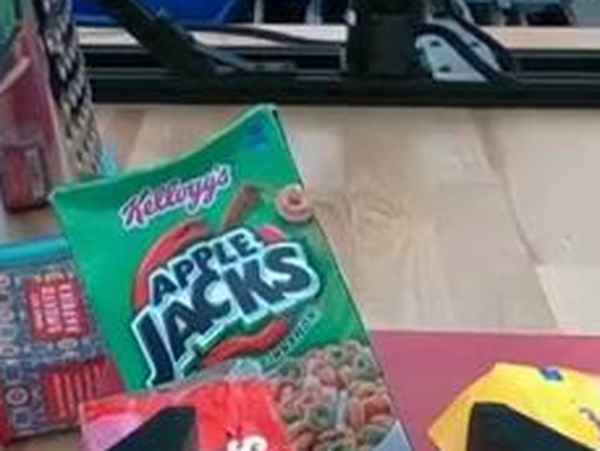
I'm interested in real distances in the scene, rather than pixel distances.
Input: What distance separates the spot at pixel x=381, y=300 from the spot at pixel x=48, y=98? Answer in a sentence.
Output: The actual distance between the spot at pixel x=381, y=300 and the spot at pixel x=48, y=98 is close to 19.5 cm.
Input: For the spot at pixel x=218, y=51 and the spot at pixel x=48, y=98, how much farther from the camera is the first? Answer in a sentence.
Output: Seen from the camera, the spot at pixel x=218, y=51 lies further off than the spot at pixel x=48, y=98 by about 23.7 cm.
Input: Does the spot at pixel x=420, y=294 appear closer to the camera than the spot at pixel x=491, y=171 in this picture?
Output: yes
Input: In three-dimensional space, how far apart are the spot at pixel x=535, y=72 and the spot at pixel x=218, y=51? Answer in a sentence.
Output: A string stretched from the spot at pixel x=535, y=72 to the spot at pixel x=218, y=51 would measure 23.8 cm.
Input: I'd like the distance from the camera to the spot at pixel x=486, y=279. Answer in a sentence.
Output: The camera depth at the spot at pixel x=486, y=279 is 44.2 cm.
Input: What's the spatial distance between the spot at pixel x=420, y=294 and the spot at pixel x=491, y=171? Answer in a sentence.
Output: Taking depth into account, the spot at pixel x=420, y=294 and the spot at pixel x=491, y=171 are 15.0 cm apart.
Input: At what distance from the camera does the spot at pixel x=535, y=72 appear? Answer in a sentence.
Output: From the lens, the spot at pixel x=535, y=72 is about 65.1 cm away.
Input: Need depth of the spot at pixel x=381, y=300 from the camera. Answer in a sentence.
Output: In camera coordinates, the spot at pixel x=381, y=300 has a depth of 42.3 cm.
